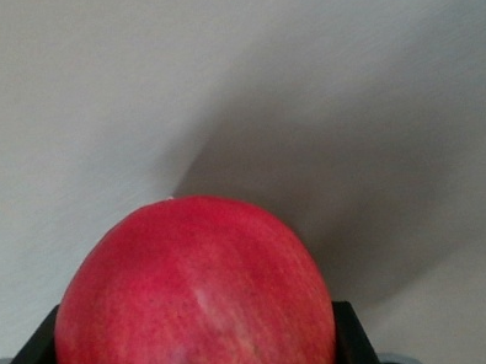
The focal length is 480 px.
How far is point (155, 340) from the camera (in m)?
0.100
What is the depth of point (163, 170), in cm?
16.7
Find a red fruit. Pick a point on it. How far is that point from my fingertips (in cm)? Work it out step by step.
Where the fingertips would meet: pixel (204, 316), depth ≈ 16.4 cm
Red fruit: pixel (196, 325), depth ≈ 10.2 cm
Ahead = object depth − fingertip depth = 10.2 − 16.4 = -6.2 cm
Right of the fingertips ≈ 0.2 cm
Down from the fingertips ≈ -2.1 cm
Total distance = √(ahead² + right² + down²) = √((-6.2)² + 0.2² + (-2.1)²) = 6.5 cm
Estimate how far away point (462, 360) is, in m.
0.157
